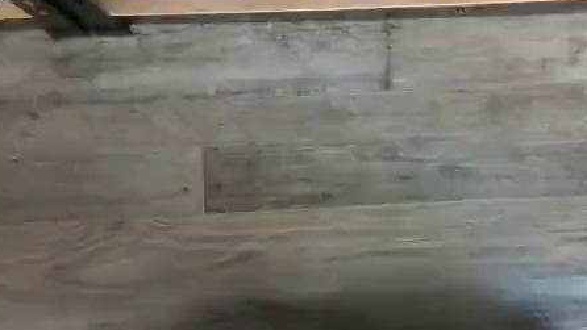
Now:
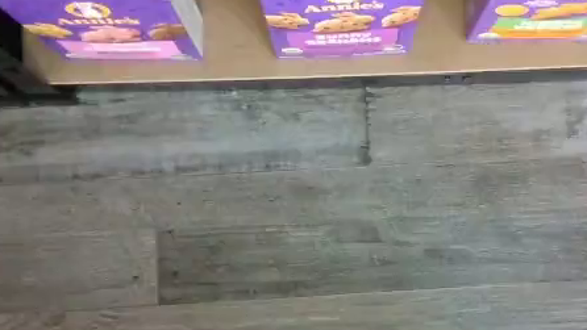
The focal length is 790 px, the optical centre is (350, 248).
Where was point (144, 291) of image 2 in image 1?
[192, 201]
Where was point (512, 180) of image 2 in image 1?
[519, 104]
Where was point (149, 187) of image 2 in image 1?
[196, 109]
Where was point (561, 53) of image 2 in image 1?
out of view
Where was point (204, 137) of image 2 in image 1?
[244, 65]
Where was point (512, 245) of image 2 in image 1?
[517, 162]
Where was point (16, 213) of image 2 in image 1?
[81, 132]
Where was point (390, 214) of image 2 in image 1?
[408, 135]
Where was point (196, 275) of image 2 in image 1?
[237, 187]
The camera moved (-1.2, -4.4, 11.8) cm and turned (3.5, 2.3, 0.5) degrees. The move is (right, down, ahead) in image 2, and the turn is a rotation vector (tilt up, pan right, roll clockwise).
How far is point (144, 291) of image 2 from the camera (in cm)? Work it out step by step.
Match in image 1: (192, 201)
Lens distortion: small
With the camera's turn undone = (192, 201) rotated by (-3.5, -2.3, -0.5) degrees = (159, 251)
Disparity in y = 251 − 291 = -40 px
Pixels from centre = 251 − 248 = 3 px
Depth = (focal length × move down − pixels from centre × move ahead) ÷ disparity = (790 × (-4.4) − 3 × 11.8) ÷ (-40) = (-3476 − 35.4) ÷ (-40) = -3511.4 ÷ (-40) = 87.8 cm
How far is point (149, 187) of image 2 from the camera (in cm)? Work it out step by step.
Match in image 1: (196, 109)
Lens distortion: small
With the camera's turn undone = (196, 109) rotated by (-3.5, -2.3, -0.5) degrees = (163, 159)
Disparity in y = 159 − 187 = -28 px
Pixels from centre = 159 − 248 = -89 px
Depth = (focal length × move down − pixels from centre × move ahead) ÷ disparity = (790 × (-4.4) − (-89) × 11.8) ÷ (-28) = (-3476 − (-1050.2)) ÷ (-28) = -2425.8 ÷ (-28) = 86.6 cm
